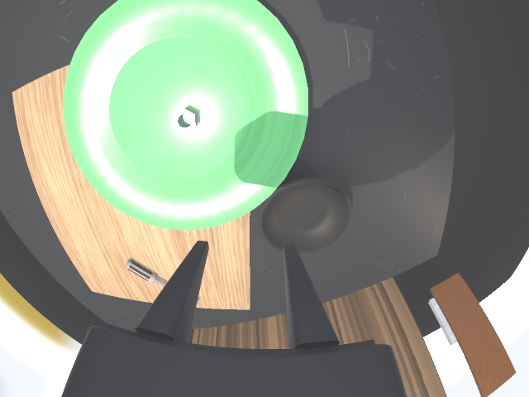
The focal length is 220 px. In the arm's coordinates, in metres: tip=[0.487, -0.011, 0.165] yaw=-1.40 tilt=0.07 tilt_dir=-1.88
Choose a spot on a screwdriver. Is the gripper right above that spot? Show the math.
Screwdriver: at (144, 273)
Going straight down, the gripper lands at: (247, 179)
Gap right in the picture ≈ -0.156 m
Gap up in the picture ≈ -0.149 m
Picture right, in the arm's axes = (cos(yaw), sin(yaw)) = (cos(-1.40), sin(-1.40)) = (0.170, -0.985)
Picture up, in the arm's axes = (-sin(yaw), cos(yaw)) = (0.985, 0.170)
Move = gap right × picture right + gap up × picture up = -0.156 × (0.170, -0.985) + (-0.149) × (0.985, 0.170) = (-0.173, 0.128) m
Goal = tip + move = (0.487, -0.011) + (-0.173, 0.128) = (0.314, 0.117) m
Length of the move = √((-0.173)² + 0.128²) = 0.215 m
Lined up (within 0.02 m)? 0.215 ≥ 0.02, so no
